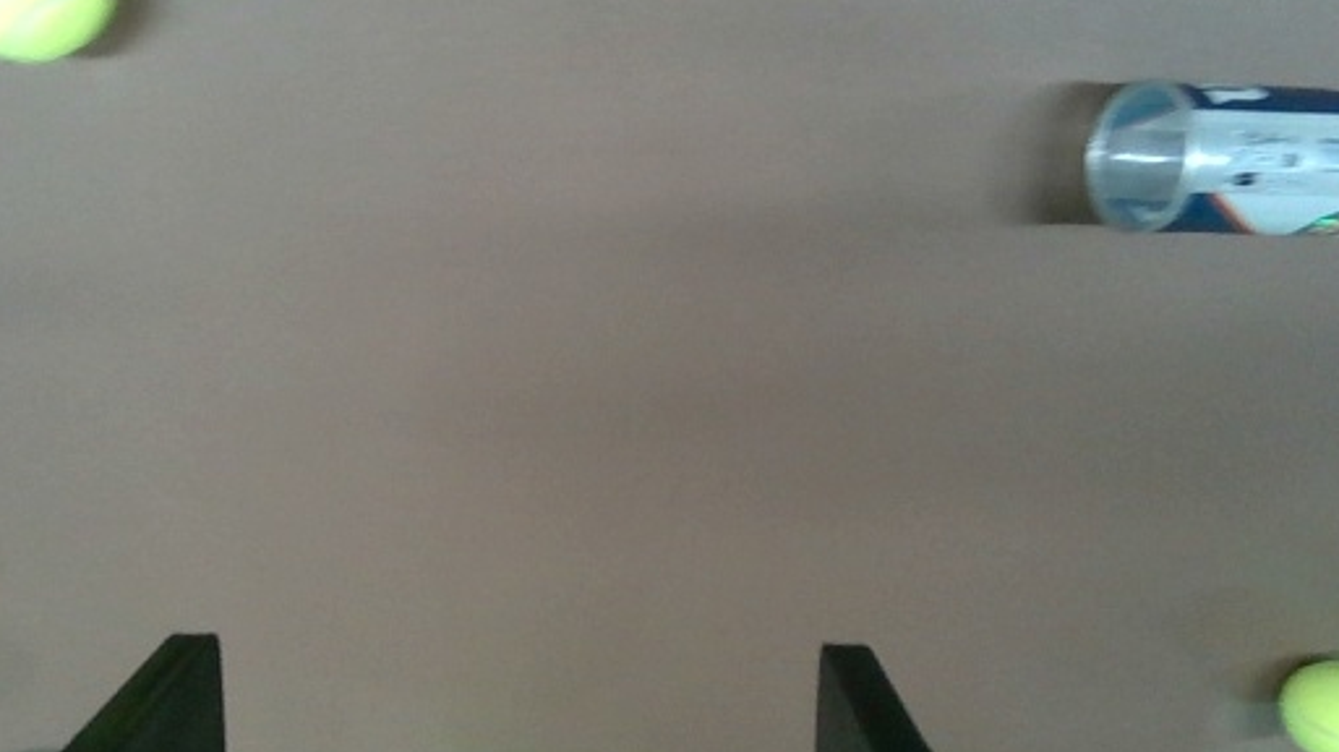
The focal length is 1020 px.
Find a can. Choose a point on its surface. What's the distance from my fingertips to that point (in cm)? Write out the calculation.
Where the fingertips would meet: at (521, 699), depth ≈ 16.4 cm
Can: at (1183, 155), depth ≈ 47.1 cm
Forward = object depth - fingertip depth = 47.1 - 16.4 = 30.7 cm
Right of the fingertips ≈ 29.1 cm
Down from the fingertips ≈ -13.8 cm
Total distance = sqrt(forward^2 + right^2 + down^2) = sqrt(30.7^2 + 29.1^2 + (-13.8)^2) = 44.5 cm
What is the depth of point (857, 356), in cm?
56.2
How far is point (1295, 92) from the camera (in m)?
0.49
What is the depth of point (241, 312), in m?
0.51
